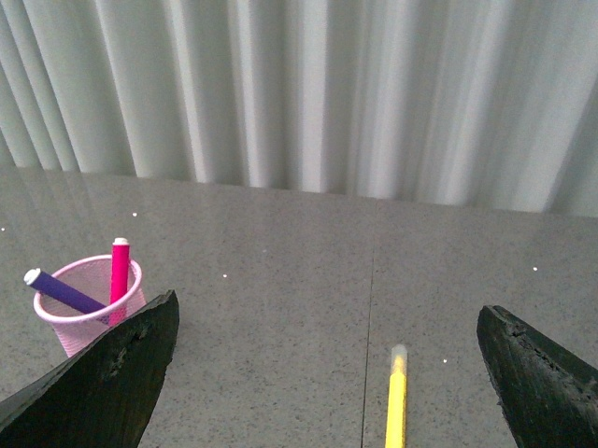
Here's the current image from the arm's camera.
<question>need distance the pink pen at (x=118, y=270) to the point at (x=155, y=82)
Answer in mm. Number only.</question>
<answer>474</answer>
<question>Tell me the distance between the camera and the pink pen at (x=118, y=270). Answer in mm. Number only.</question>
<answer>330</answer>
<question>Give me the range from the camera to the purple pen at (x=62, y=291). Answer in mm. Number only.</question>
<answer>310</answer>
<question>Where along the depth axis is the point at (x=552, y=96), counting from the camera in mm? Number only.</question>
<answer>552</answer>
<question>How far off is the point at (x=452, y=320) from whoever took this picture in mm? Number only.</question>
<answer>414</answer>
<question>The point at (x=390, y=283) is how far from the camera in mm? Number only.</question>
<answer>468</answer>
<question>Tell me the distance between the camera and the point at (x=405, y=100). Answer in mm. Number only.</question>
<answer>598</answer>
<question>What's the depth of the point at (x=403, y=309) in this frame in mm? Number only.</question>
<answer>429</answer>
